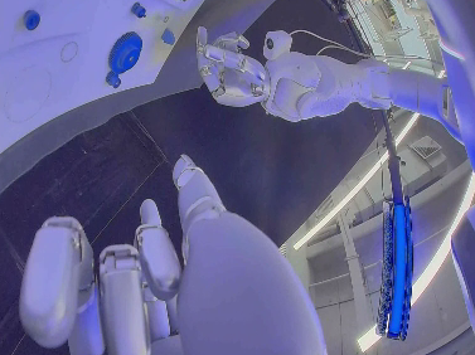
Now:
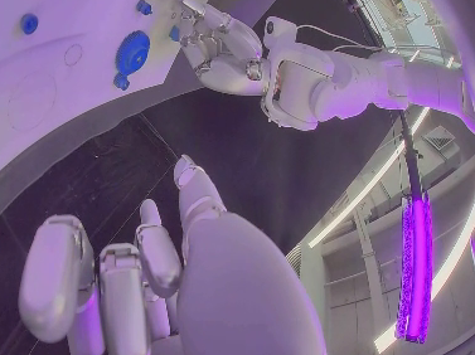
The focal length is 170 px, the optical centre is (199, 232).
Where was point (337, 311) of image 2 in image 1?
[321, 312]
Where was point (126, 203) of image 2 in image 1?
[113, 200]
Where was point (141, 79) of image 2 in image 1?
[133, 78]
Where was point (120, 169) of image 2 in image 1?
[108, 165]
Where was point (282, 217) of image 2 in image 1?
[267, 218]
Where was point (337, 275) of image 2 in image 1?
[321, 276]
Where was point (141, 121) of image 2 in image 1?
[130, 119]
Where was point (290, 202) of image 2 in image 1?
[275, 203]
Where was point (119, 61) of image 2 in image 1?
[111, 59]
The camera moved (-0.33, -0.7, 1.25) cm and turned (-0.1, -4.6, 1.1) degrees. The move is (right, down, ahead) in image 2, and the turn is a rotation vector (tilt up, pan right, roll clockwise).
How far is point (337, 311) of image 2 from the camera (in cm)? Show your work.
In image 1: (321, 312)
Lens distortion: too large to triangulate
Estimated depth: about 216.6 cm
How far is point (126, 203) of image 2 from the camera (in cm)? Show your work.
In image 1: (113, 200)
Lens distortion: too large to triangulate
Estimated depth: about 78.0 cm
